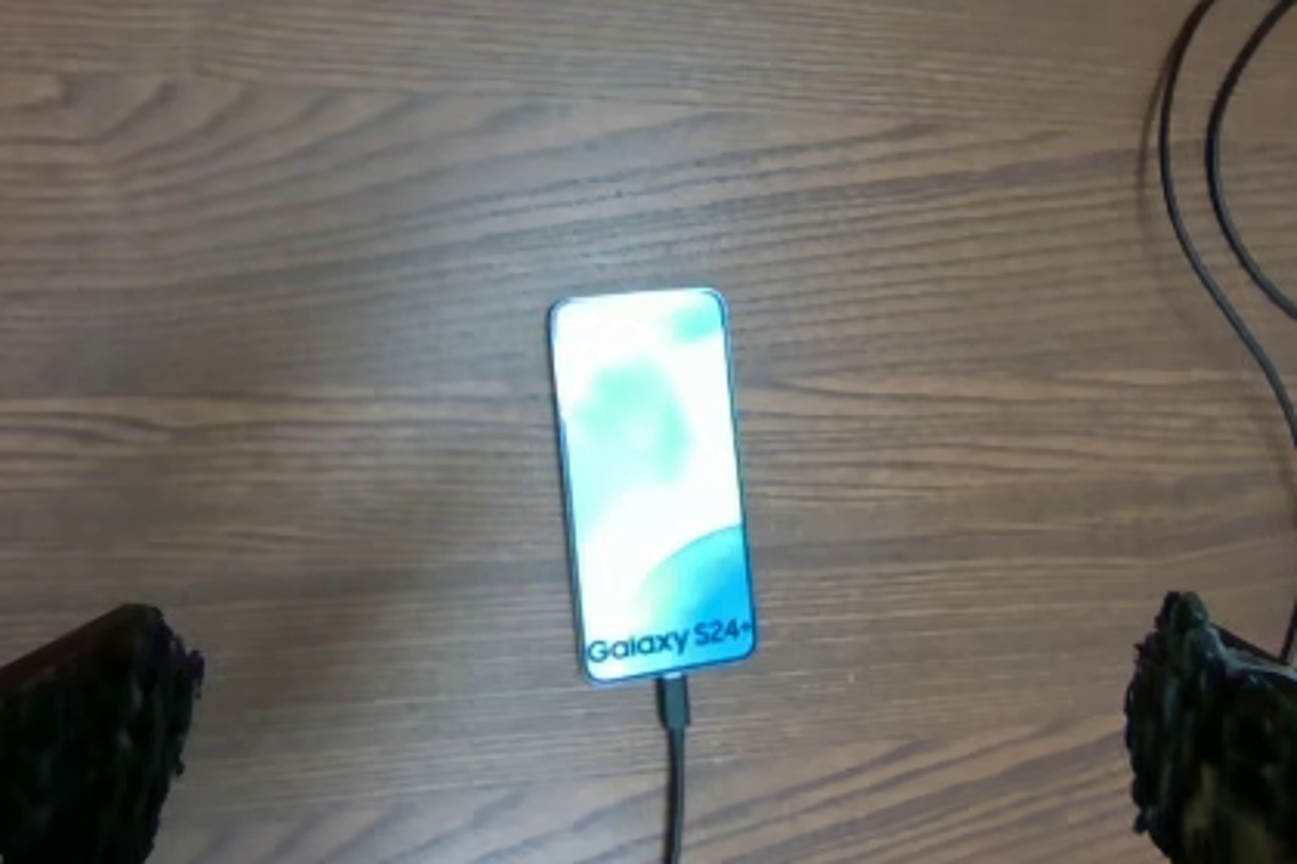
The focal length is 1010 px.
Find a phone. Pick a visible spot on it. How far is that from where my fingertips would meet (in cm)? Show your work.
Where the fingertips would meet: pixel (664, 665), depth: about 9.5 cm
Phone: pixel (642, 348), depth: about 42.4 cm
Forward = object depth - fingertip depth = 42.4 - 9.5 = 32.9 cm
Right of the fingertips: about -1.3 cm
Down from the fingertips: about -1.7 cm
Total distance = sqrt(forward^2 + right^2 + down^2) = sqrt(32.9^2 + (-1.3)^2 + (-1.7)^2) = 33.0 cm
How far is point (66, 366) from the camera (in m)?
0.374
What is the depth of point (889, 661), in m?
0.452
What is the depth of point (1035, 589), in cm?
47.4
